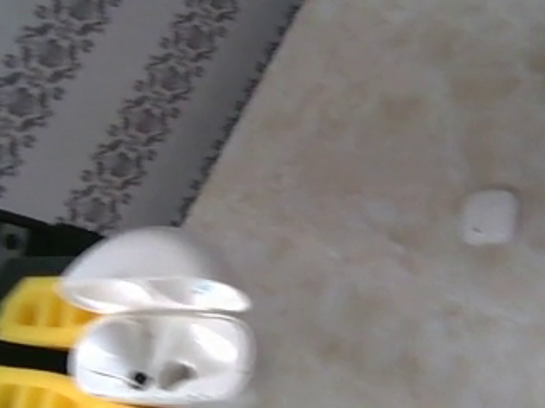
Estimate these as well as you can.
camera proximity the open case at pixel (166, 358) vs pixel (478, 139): the open case at pixel (166, 358)
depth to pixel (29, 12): 696 millimetres
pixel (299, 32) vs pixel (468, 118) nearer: pixel (468, 118)
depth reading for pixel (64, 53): 726 millimetres
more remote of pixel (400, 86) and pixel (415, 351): pixel (400, 86)
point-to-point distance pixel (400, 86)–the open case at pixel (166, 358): 549 millimetres
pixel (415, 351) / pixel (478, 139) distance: 196 millimetres
